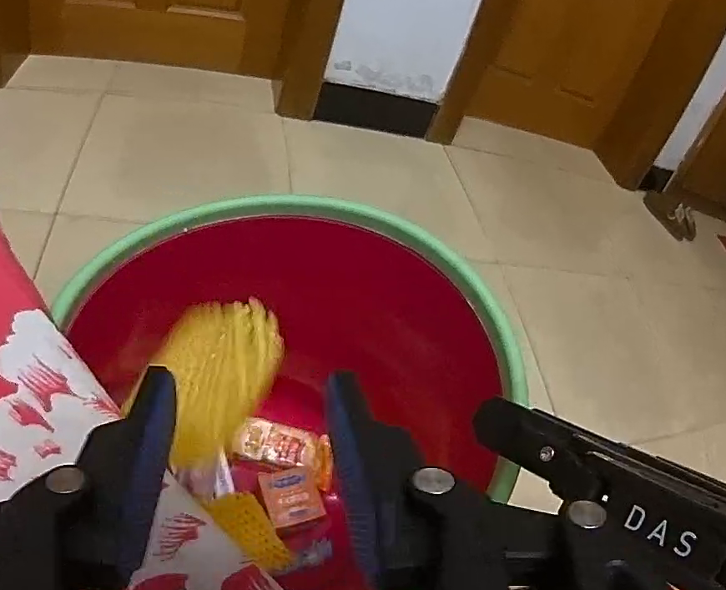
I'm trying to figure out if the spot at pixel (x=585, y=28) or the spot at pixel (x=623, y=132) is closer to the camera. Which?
the spot at pixel (x=585, y=28)
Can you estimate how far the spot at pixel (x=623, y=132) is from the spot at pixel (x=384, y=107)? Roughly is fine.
1.0 metres
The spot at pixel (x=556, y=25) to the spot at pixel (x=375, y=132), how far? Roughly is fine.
0.7 metres
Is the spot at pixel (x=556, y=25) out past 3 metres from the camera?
no
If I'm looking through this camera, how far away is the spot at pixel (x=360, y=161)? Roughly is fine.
1.3 metres
